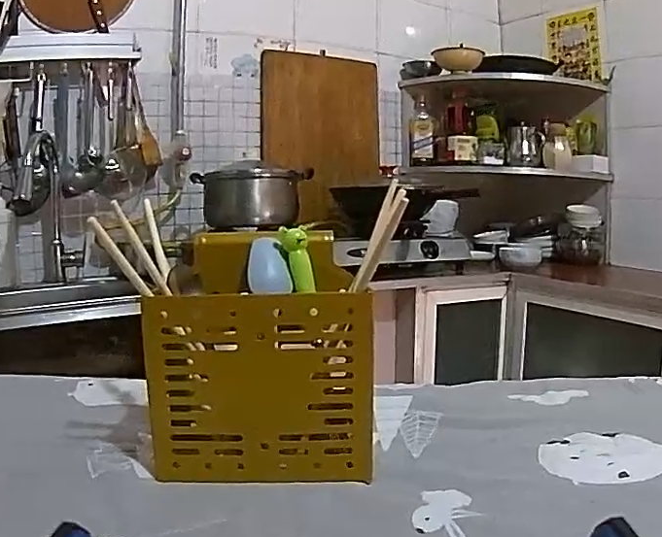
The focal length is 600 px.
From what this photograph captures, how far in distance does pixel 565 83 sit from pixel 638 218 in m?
0.529

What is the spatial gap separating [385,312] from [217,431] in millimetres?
1163

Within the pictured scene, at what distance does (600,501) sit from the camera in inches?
13.52

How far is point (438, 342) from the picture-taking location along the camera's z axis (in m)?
1.565

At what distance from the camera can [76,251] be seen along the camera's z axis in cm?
151.4

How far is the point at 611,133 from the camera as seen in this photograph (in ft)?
6.390

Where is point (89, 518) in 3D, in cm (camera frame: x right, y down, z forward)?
(-15.2, 15.1, 32.8)

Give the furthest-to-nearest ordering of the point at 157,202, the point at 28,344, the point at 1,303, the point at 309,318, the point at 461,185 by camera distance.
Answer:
the point at 461,185
the point at 157,202
the point at 1,303
the point at 28,344
the point at 309,318

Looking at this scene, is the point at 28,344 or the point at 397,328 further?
the point at 397,328

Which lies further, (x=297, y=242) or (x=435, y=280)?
(x=435, y=280)

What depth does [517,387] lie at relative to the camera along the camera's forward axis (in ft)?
1.886

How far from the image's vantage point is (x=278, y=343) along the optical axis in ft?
1.267

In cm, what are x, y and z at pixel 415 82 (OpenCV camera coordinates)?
(29.9, -67.8, 207.7)

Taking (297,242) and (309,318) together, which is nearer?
(309,318)

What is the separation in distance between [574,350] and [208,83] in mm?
1325

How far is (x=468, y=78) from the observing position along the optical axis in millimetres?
1953

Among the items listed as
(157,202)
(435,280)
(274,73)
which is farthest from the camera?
(274,73)

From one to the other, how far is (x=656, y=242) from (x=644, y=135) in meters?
0.372

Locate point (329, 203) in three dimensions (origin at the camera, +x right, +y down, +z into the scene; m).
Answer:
(-0.007, -0.217, 1.988)

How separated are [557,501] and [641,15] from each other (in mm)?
2019

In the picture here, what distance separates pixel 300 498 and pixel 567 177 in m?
1.856

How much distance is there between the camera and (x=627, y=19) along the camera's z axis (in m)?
1.828

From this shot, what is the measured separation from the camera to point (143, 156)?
5.372ft
